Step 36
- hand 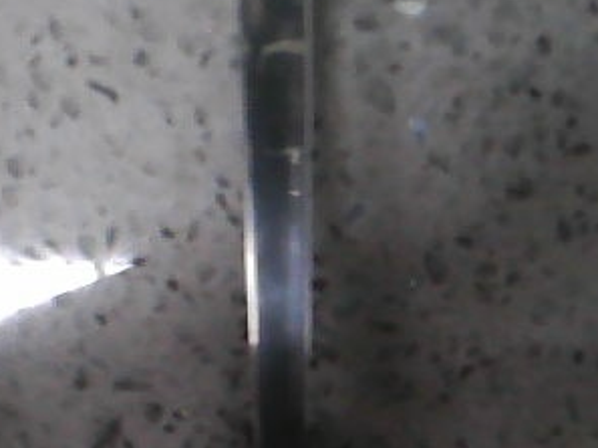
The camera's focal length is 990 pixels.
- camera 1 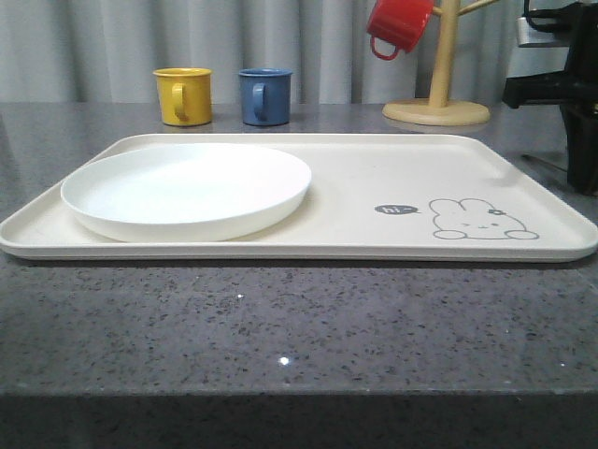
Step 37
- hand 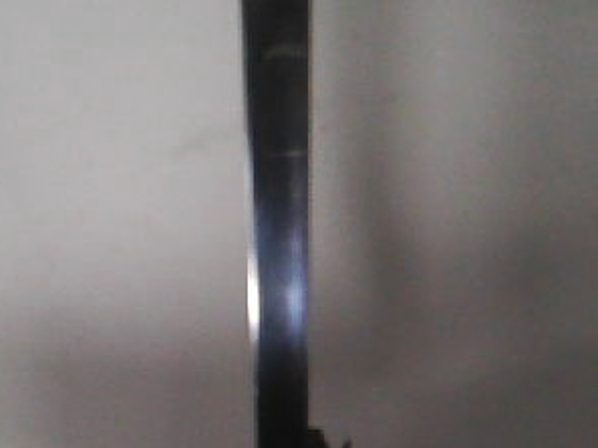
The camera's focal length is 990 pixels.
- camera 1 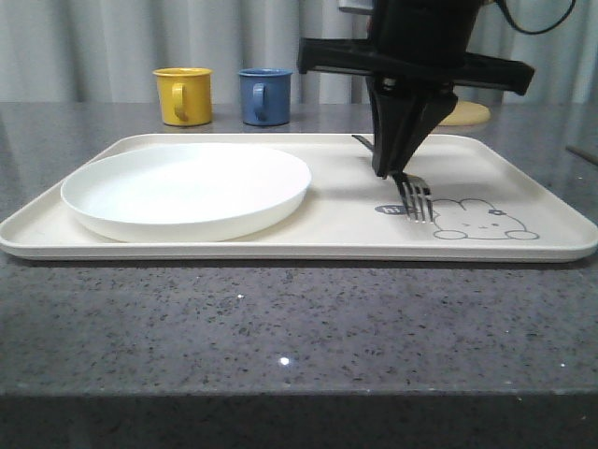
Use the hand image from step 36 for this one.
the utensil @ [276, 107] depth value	4.5 in
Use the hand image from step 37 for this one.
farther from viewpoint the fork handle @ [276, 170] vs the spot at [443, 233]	the spot at [443, 233]
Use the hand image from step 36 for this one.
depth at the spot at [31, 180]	4.5 in
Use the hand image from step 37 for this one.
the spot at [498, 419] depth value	5.6 in
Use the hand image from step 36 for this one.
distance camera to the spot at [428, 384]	4.8 in
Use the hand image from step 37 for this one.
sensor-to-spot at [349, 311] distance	5.6 in
